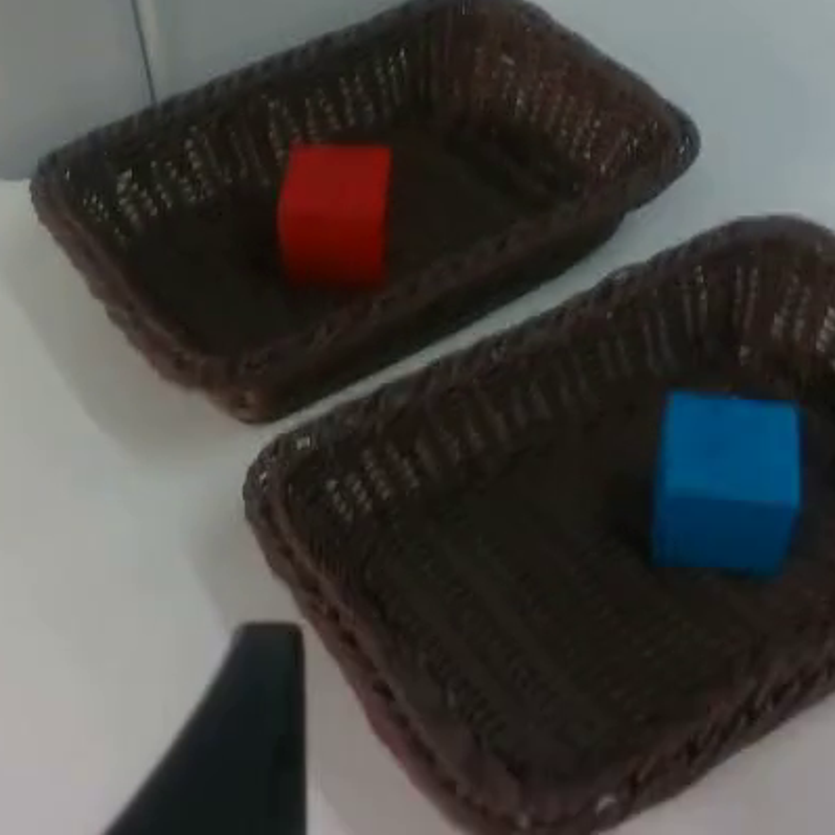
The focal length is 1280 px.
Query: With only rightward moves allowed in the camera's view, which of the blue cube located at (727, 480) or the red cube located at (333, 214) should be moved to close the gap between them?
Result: the red cube
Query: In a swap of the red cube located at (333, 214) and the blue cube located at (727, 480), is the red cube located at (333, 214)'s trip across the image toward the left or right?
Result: right
